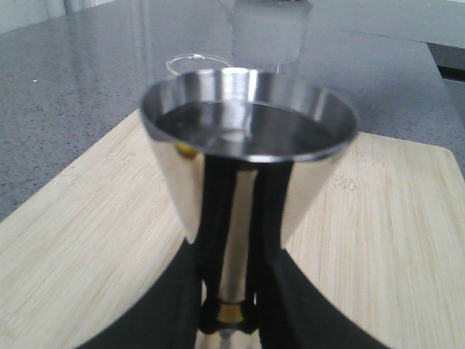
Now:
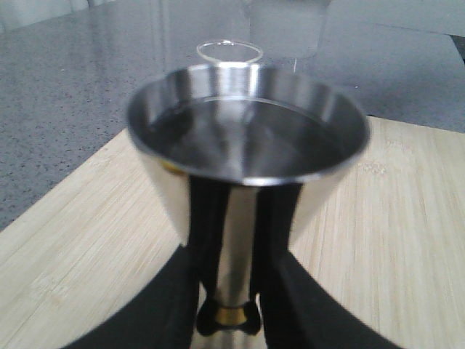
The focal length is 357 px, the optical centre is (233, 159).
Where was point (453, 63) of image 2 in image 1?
[428, 71]
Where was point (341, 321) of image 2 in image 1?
on the gripper
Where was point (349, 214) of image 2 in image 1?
[317, 231]
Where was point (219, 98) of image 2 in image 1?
moved
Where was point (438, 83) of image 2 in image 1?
[412, 93]
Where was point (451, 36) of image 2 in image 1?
[427, 44]
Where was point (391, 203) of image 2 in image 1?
[359, 220]
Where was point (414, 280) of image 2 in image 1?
[377, 300]
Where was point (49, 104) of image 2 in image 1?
[18, 118]
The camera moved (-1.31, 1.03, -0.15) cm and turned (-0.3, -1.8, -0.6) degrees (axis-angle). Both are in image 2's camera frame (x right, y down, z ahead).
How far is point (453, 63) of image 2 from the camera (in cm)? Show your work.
Match in image 1: (428, 71)
Lens distortion: small
Without the rotation = (428, 71) rotated by (0.3, 1.8, 0.6) degrees = (444, 70)
Parallax in x = 444 - 453 = -9 px, too small to triangulate
Depth ≈ 53.3 cm
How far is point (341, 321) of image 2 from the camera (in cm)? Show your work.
Match in image 1: it moves with the camera, so can't triangulate
Depth ≈ 7.2 cm
